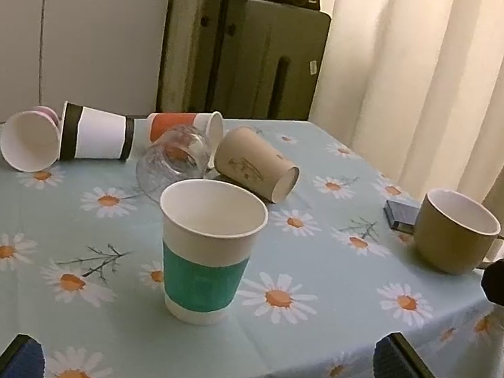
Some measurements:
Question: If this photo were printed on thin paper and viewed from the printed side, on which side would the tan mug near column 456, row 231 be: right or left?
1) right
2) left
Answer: 1

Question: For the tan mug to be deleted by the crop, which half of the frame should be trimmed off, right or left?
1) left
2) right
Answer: 2

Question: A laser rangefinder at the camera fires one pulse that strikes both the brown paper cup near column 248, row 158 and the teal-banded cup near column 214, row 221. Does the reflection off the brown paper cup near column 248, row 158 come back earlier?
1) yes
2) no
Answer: 2

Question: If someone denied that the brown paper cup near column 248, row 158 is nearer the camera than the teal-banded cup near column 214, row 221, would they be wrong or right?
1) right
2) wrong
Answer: 1

